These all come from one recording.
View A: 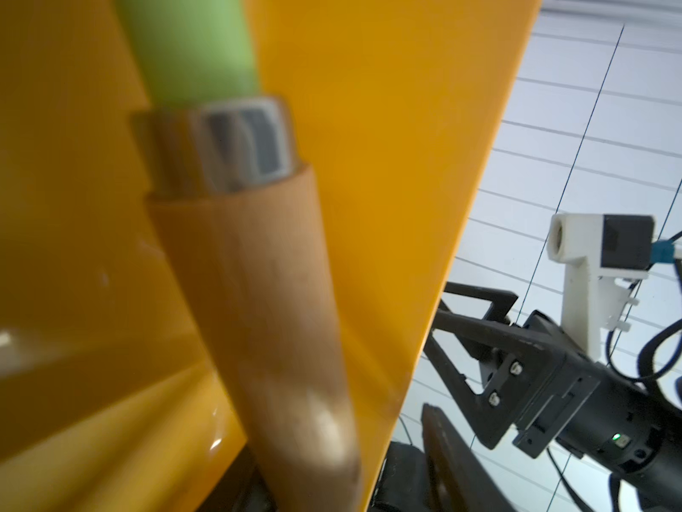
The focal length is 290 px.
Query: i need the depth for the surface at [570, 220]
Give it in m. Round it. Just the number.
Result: 0.17
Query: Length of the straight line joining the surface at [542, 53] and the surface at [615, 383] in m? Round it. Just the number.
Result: 0.61
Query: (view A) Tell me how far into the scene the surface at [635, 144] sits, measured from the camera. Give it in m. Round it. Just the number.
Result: 0.51
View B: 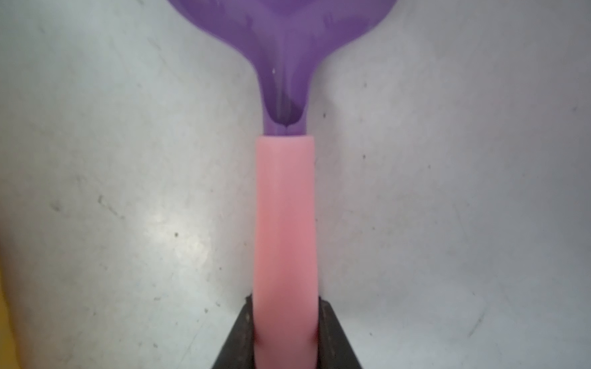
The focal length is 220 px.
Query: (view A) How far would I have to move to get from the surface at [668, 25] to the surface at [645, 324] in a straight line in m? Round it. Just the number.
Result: 0.49
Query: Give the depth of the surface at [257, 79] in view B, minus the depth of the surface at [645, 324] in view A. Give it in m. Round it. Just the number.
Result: -0.45
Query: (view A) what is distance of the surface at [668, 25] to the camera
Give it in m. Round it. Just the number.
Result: 0.49
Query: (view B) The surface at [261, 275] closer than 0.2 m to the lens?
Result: yes
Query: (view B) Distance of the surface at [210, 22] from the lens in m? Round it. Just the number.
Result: 0.06
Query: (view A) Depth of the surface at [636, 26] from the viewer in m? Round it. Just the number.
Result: 0.50
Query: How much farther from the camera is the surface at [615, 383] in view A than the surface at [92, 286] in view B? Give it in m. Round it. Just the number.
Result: 0.09
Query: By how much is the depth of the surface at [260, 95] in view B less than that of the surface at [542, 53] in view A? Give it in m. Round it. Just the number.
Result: 0.47
